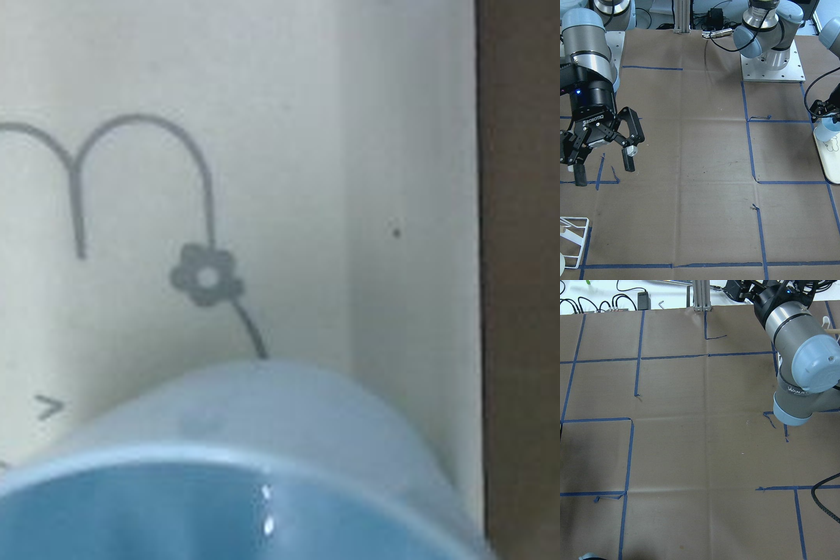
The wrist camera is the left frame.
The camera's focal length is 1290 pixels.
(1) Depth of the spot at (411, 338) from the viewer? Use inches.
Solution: About 7.7 in.
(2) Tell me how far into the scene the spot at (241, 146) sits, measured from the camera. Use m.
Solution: Roughly 0.195 m from the viewpoint.
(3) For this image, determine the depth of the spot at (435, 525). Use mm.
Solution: 140 mm.
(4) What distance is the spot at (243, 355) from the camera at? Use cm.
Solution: The depth is 19.9 cm.
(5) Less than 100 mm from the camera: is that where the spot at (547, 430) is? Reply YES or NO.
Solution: NO.
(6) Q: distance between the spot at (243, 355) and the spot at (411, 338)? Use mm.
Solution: Best guess: 26 mm.
